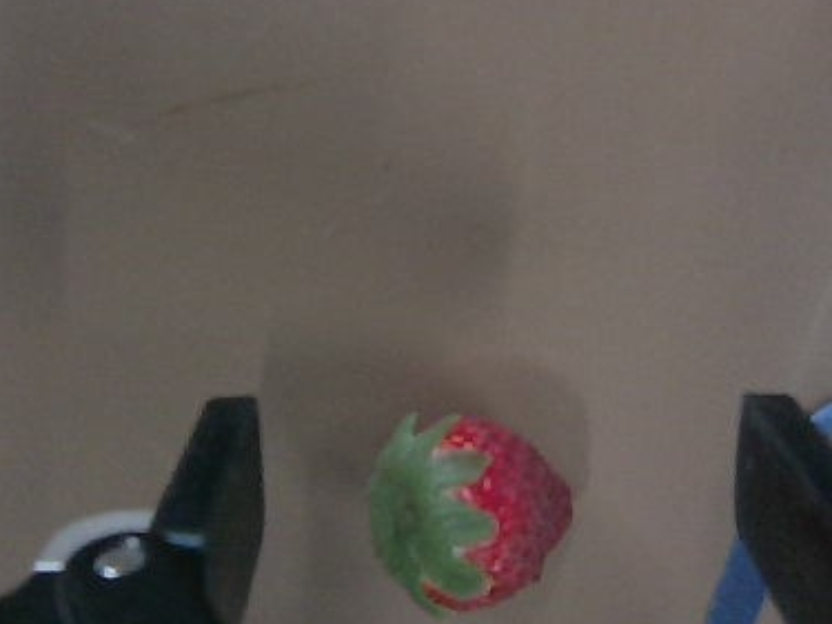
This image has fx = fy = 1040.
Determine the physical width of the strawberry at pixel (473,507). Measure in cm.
3.1

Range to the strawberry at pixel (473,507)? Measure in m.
0.160

